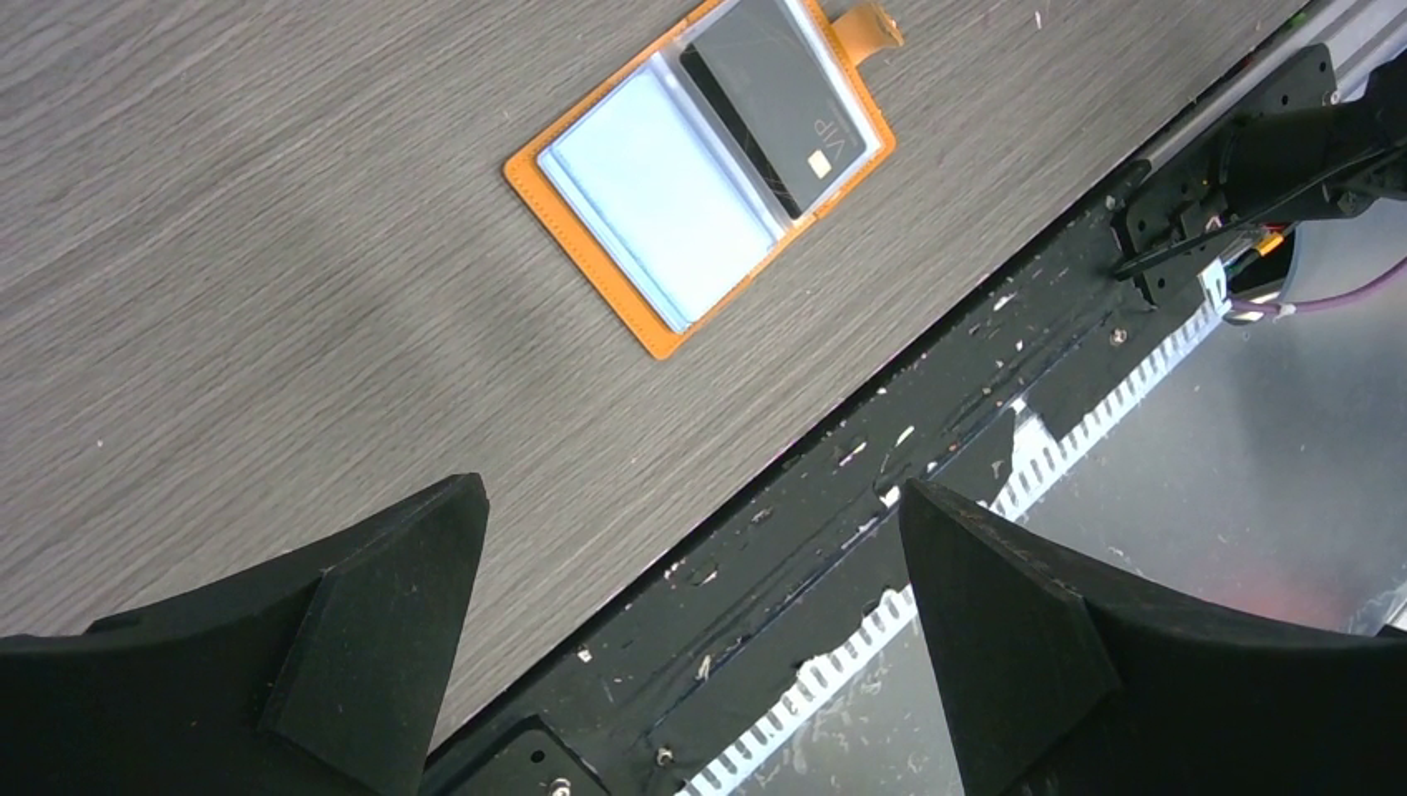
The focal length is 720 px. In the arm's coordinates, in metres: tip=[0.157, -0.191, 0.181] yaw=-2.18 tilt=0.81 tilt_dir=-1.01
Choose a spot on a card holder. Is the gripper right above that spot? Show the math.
Card holder: pixel (681, 174)
Spot straight below the gripper: (540, 391)
Error right in the image ≈ 0.059 m
Error up in the image ≈ 0.090 m
Image right, in the arm's axes = (cos(yaw), sin(yaw)) = (cos(-2.18), sin(-2.18)) = (-0.572, -0.820)
Image up, in the arm's axes = (-sin(yaw), cos(yaw)) = (0.820, -0.572)
Move = error right × image right + error up × image up = 0.059 × (-0.572, -0.820) + 0.090 × (0.820, -0.572) = (0.040, -0.100) m
Goal = tip + move = (0.157, -0.191) + (0.040, -0.100) = (0.197, -0.291) m
Distance to move = √(0.040² + (-0.100)²) = 0.108 m
Lined up (within 0.02 m)? 0.108 ≥ 0.02, so no
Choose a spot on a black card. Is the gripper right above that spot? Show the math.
Black card: pixel (749, 62)
Spot straight below the gripper: (540, 391)
Error right in the image ≈ 0.090 m
Error up in the image ≈ 0.140 m
Image right, in the arm's axes = (cos(yaw), sin(yaw)) = (cos(-2.18), sin(-2.18)) = (-0.572, -0.820)
Image up, in the arm's axes = (-sin(yaw), cos(yaw)) = (0.820, -0.572)
Move = error right × image right + error up × image up = 0.090 × (-0.572, -0.820) + 0.140 × (0.820, -0.572) = (0.063, -0.154) m
Goal = tip + move = (0.157, -0.191) + (0.063, -0.154) = (0.220, -0.345) m
Distance to move = √(0.063² + (-0.154)²) = 0.166 m
Lined up (within 0.02 m)? 0.166 ≥ 0.02, so no
